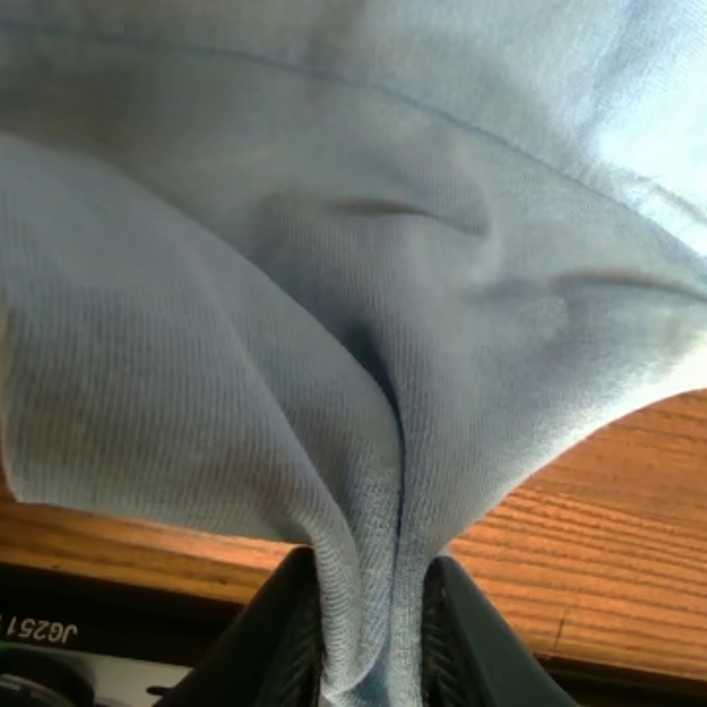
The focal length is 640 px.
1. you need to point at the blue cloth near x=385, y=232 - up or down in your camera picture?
up
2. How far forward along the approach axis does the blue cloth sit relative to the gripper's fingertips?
7.2 centimeters
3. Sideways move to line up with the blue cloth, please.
right 0.3 centimeters
